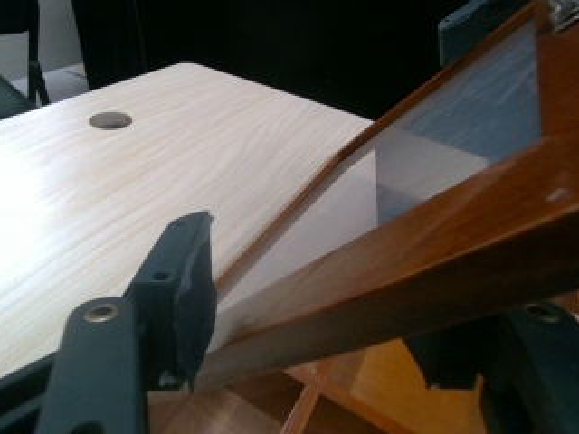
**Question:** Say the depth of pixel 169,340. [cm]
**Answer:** Around 7.3 cm.

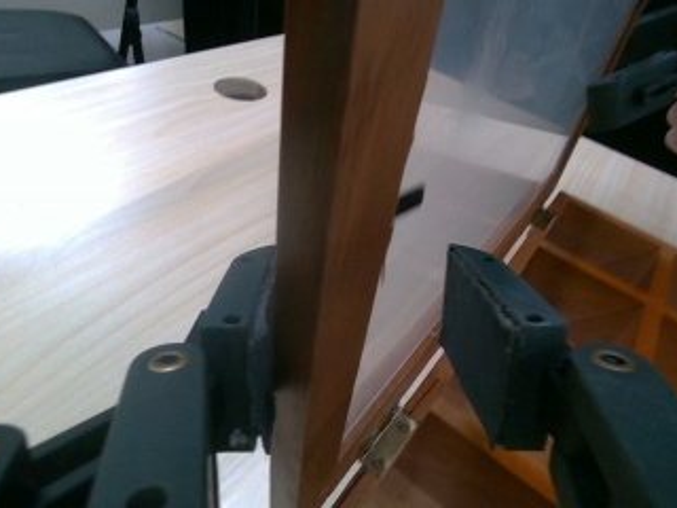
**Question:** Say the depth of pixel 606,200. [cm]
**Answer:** Around 41.3 cm.

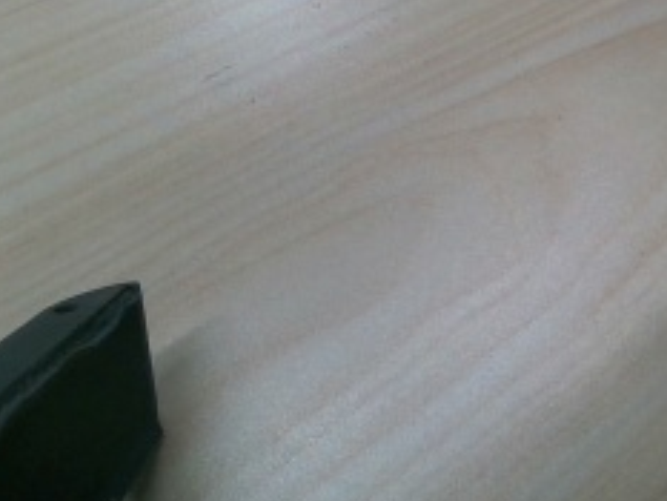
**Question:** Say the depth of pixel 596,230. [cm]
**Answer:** Around 11.4 cm.

